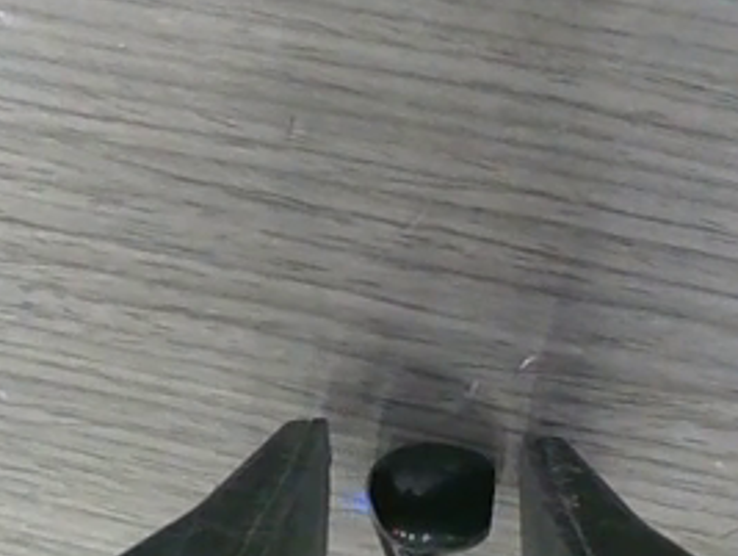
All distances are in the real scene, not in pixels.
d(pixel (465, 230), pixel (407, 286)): 11 mm
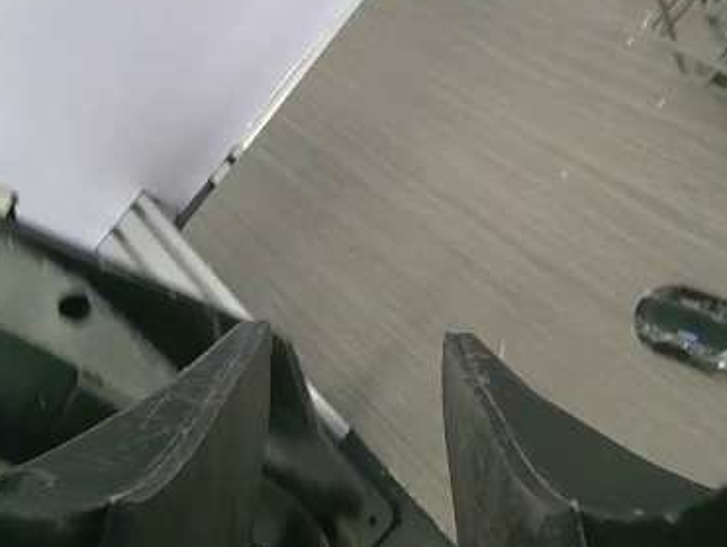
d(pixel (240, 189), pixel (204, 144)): 105 mm
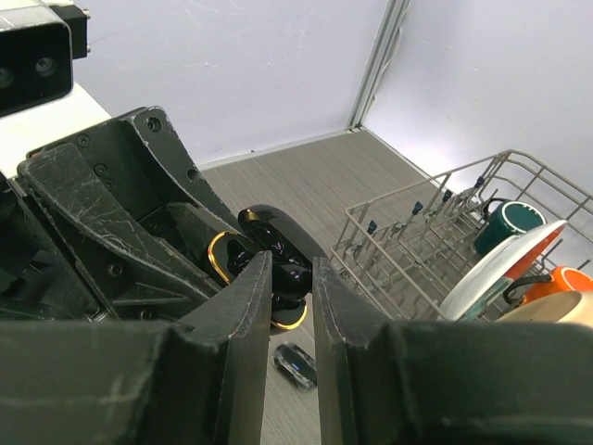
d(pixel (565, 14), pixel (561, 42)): 39 mm
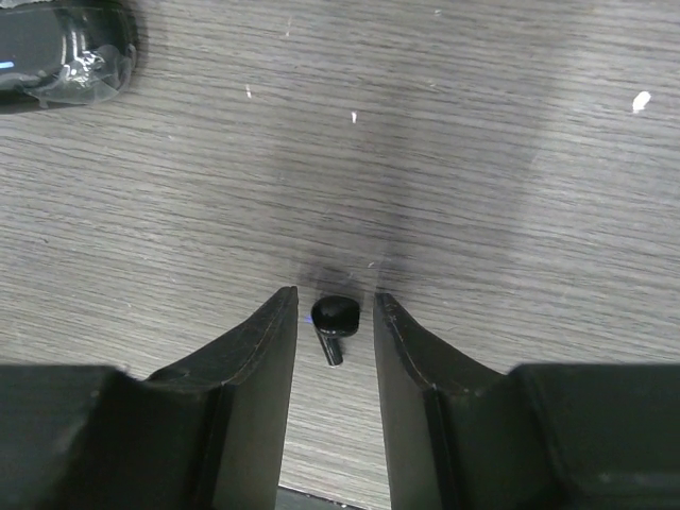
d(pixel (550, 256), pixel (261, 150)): 100 mm
